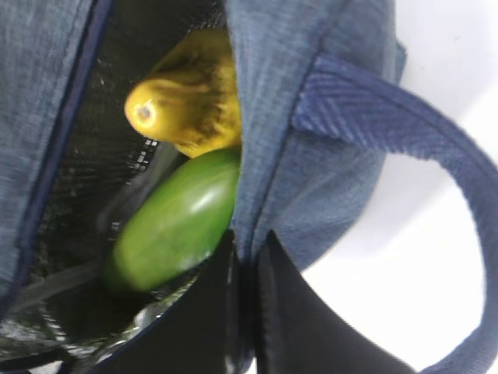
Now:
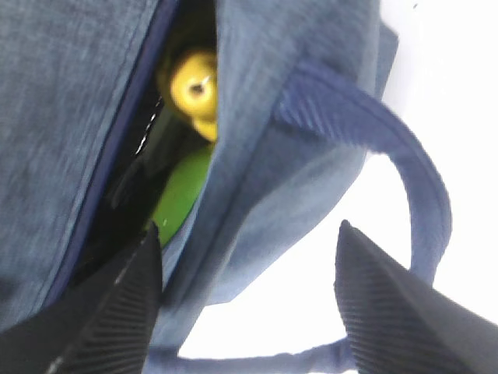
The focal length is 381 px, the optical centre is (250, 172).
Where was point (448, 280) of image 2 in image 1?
out of view
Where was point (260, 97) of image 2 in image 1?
moved
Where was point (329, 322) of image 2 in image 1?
out of view
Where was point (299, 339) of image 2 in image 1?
out of view
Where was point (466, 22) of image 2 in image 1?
out of view
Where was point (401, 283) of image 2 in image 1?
on the gripper
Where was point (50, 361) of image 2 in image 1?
on the gripper
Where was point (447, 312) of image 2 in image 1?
on the gripper
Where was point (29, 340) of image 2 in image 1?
on the gripper
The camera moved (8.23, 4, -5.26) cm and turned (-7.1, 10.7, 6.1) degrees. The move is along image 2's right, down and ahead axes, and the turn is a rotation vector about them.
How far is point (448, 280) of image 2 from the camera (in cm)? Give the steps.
In image 1: out of view, so can't triangulate
Depth ≈ 25.2 cm
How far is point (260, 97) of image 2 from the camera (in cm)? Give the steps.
In image 1: it moved, so can't triangulate
Depth ≈ 10.3 cm
